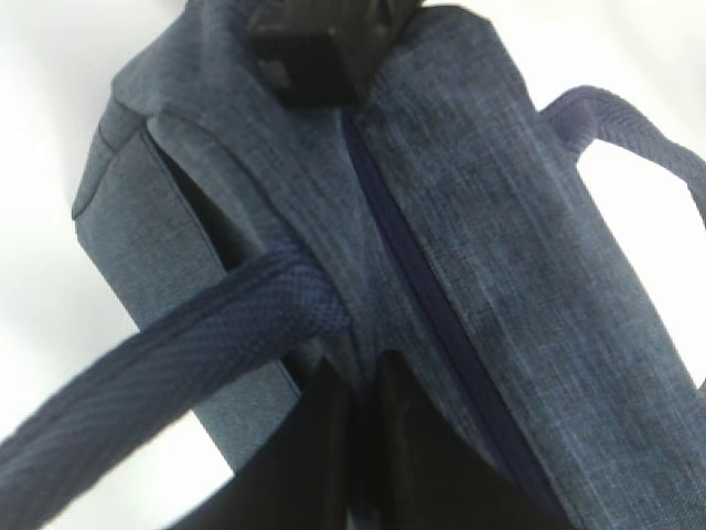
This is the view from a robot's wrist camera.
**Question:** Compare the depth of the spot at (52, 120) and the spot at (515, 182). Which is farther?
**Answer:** I think the spot at (52, 120).

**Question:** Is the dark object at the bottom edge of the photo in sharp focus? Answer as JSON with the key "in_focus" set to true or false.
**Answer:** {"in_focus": false}

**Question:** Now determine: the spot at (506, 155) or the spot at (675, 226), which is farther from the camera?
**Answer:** The spot at (675, 226), I'd say.

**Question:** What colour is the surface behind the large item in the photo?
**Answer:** The surface is white.

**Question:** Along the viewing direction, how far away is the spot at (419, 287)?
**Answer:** Depth: 12.1 centimeters.

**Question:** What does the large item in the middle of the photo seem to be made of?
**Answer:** It seems to be made of woven fabric.

